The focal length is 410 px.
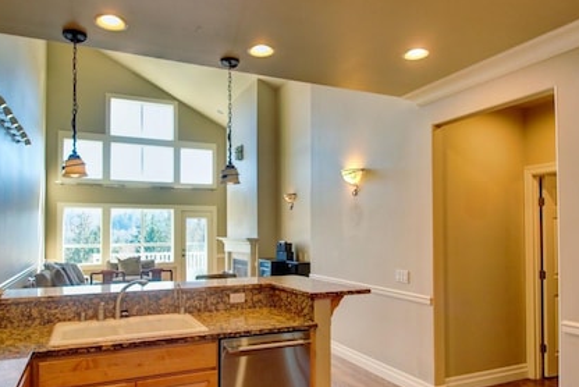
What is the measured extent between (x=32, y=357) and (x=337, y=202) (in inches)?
145

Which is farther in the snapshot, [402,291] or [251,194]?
[251,194]

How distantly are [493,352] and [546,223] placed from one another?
1.37 meters

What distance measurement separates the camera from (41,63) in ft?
23.6

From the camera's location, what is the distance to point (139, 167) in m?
9.12

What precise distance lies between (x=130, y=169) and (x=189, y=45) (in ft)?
23.3

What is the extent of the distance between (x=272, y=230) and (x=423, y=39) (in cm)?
555

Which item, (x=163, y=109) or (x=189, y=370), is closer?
(x=189, y=370)

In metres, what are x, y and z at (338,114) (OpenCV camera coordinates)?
(0.57, -0.93, 5.05)

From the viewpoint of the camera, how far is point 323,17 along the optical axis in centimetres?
231

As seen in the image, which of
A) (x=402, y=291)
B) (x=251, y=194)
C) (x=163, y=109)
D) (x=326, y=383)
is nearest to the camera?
(x=326, y=383)

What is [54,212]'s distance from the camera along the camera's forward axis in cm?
820

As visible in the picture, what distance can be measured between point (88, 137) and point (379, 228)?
7.03 m

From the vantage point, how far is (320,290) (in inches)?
103

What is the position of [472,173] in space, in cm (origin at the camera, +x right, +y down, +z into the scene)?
(169, -17, 397)

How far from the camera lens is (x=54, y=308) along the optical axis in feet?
7.66

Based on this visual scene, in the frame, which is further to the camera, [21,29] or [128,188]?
[128,188]

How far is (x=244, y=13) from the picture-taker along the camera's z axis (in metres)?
2.23

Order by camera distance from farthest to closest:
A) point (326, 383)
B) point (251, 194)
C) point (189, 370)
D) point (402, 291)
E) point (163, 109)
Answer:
point (163, 109) > point (251, 194) > point (402, 291) > point (326, 383) > point (189, 370)

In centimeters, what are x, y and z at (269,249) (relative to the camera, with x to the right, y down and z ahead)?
(-41, 109, 773)

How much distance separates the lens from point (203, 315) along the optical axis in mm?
2642

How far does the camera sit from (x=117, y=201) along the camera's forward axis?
8782mm

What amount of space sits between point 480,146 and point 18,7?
3775 millimetres
